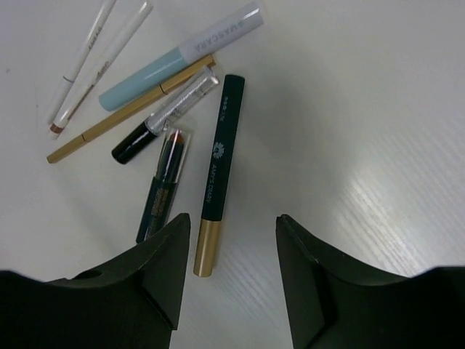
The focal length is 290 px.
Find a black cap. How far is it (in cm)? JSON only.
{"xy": [141, 137], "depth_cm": 19.6}
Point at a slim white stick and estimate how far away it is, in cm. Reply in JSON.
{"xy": [134, 21], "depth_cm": 20.0}
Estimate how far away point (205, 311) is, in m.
0.203
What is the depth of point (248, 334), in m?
0.196
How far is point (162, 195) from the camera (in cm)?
19.2
